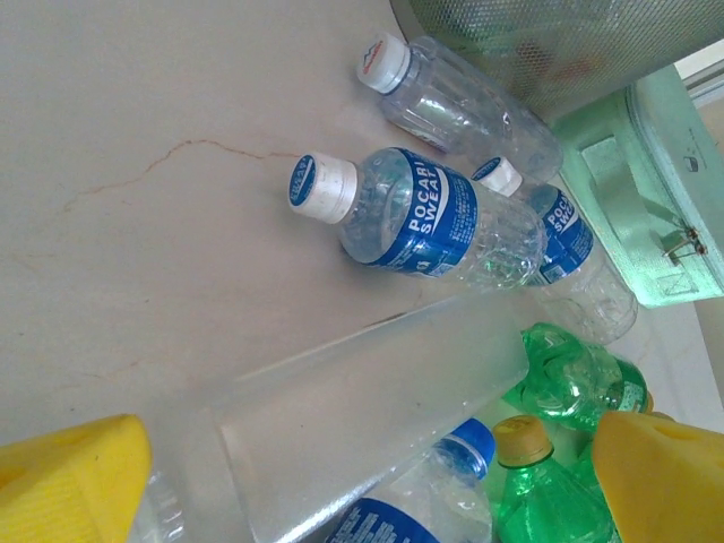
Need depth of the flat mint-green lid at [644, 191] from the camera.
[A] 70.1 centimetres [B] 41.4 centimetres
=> [B] 41.4 centimetres
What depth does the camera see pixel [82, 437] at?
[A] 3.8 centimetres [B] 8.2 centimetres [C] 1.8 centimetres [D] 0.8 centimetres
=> [B] 8.2 centimetres
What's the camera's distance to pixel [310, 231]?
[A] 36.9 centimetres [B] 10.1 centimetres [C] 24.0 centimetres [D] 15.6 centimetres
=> [C] 24.0 centimetres
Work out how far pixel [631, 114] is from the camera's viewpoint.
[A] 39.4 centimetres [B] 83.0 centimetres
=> [A] 39.4 centimetres
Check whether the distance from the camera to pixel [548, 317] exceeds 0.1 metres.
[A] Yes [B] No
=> [A] Yes
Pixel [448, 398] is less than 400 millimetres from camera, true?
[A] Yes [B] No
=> [A] Yes
